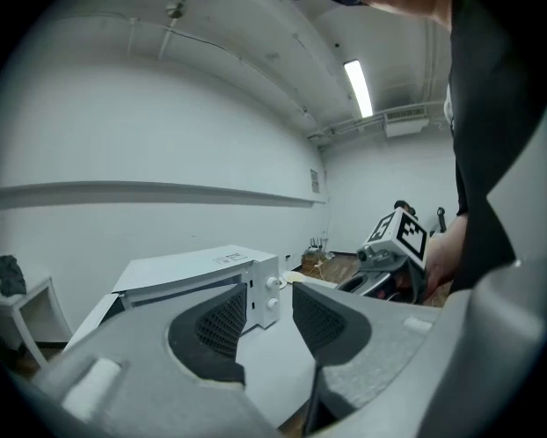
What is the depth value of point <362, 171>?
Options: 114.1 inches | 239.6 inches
114.1 inches
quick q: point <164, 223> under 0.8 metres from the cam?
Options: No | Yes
No
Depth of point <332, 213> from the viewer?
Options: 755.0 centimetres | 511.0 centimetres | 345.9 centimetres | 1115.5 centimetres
345.9 centimetres
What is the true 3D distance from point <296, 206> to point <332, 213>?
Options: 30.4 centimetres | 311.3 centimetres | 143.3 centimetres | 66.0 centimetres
143.3 centimetres
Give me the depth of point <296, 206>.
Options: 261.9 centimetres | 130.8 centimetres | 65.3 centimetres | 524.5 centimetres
261.9 centimetres
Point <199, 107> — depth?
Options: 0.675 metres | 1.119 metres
1.119 metres
